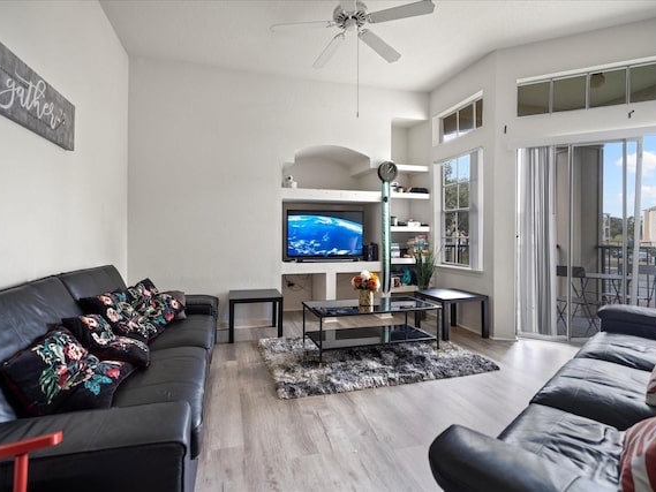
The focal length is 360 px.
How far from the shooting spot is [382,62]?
4.30 m

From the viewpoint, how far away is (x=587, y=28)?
3.61 meters

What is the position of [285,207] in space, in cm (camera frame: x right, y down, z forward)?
(-63, -56, 529)

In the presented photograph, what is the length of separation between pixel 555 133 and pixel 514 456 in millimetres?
3920

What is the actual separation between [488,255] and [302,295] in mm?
2690

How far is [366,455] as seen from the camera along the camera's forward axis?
6.18 ft

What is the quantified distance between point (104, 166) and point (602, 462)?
3908mm

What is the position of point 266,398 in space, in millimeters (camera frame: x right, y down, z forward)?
(-435, 1075, 2545)

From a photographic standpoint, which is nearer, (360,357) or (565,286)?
(360,357)

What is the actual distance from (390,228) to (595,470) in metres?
3.91

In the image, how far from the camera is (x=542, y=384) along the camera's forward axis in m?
2.83

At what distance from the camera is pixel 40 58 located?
212 cm

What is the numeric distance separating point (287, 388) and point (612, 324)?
7.76 ft

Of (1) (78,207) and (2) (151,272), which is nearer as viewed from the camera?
(1) (78,207)

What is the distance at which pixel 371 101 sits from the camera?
5.04 meters

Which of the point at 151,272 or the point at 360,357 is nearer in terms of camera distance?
the point at 360,357

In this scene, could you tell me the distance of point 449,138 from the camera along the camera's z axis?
5024mm

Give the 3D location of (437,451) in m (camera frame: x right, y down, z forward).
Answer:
(0.30, 0.57, 1.00)

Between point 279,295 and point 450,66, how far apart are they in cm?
346

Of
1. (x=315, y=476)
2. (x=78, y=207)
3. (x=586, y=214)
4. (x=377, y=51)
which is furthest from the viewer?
(x=586, y=214)

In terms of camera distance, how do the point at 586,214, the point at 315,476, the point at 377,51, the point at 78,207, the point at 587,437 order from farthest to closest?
1. the point at 586,214
2. the point at 377,51
3. the point at 78,207
4. the point at 315,476
5. the point at 587,437

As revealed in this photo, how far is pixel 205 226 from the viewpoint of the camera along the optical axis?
4.36 m

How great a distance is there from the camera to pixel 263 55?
4.11 meters
